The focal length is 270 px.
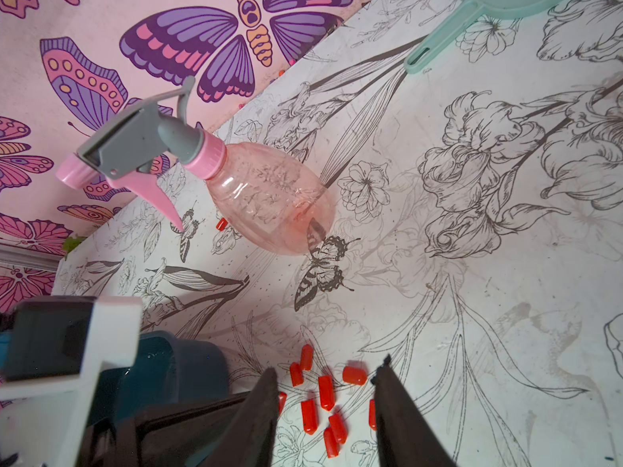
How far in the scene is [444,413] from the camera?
177mm

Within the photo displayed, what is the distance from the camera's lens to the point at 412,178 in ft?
0.78

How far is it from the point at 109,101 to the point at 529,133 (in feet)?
1.86

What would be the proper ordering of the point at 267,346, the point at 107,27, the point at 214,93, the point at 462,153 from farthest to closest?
the point at 214,93 → the point at 107,27 → the point at 267,346 → the point at 462,153

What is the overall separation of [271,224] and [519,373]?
19.7cm

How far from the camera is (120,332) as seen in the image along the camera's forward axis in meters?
0.13

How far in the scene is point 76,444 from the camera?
4.92 inches

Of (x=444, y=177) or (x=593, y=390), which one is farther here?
(x=444, y=177)

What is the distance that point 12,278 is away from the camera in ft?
2.32

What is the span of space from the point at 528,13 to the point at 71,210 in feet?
2.80

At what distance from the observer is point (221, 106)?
479 mm

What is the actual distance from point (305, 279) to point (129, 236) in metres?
0.44

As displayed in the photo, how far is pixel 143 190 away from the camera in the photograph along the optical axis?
179 mm

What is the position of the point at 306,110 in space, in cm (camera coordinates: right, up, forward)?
(-0.5, 15.1, 35.2)

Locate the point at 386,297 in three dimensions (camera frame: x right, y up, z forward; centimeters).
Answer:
(6.3, -5.0, 22.2)

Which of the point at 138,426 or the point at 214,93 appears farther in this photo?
the point at 214,93

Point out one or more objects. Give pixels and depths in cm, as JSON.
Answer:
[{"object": "spray bottle", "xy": [269, 203], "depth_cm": 21.8}]

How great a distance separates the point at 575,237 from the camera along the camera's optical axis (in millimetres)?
163
